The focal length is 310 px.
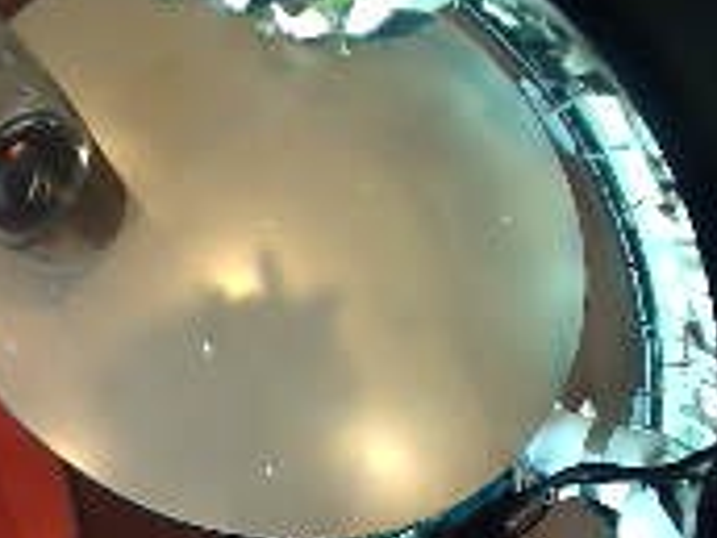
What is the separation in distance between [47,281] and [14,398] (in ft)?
0.406

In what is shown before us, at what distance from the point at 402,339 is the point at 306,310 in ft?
0.318

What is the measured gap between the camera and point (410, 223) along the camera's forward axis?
0.353m

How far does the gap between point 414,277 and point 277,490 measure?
24.0cm

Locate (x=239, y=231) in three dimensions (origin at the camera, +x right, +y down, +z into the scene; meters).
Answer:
(-0.098, -0.036, 0.276)

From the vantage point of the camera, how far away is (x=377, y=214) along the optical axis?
1.108ft

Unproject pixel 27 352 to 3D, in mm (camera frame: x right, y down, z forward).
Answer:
(-280, 48, 165)

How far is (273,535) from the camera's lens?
0.737 ft

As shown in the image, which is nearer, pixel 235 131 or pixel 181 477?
pixel 181 477

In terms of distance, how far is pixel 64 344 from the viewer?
0.184 meters

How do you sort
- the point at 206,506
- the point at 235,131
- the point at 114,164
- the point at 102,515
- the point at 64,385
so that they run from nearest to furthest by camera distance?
the point at 64,385, the point at 206,506, the point at 114,164, the point at 235,131, the point at 102,515

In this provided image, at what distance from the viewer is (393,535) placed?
355 mm

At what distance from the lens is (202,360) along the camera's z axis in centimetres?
23.5

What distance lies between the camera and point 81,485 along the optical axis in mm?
558

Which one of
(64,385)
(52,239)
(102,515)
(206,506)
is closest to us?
(52,239)

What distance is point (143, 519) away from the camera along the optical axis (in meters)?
0.630

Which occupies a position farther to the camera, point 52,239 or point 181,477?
point 181,477

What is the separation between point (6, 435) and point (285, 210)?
0.887m

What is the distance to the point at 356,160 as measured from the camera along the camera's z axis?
13.63 inches

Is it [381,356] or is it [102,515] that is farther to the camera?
[102,515]

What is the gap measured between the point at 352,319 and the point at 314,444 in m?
0.117

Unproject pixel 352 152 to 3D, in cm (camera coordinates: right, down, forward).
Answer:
(0.3, -11.7, 34.7)

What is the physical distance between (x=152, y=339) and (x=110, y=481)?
0.479ft
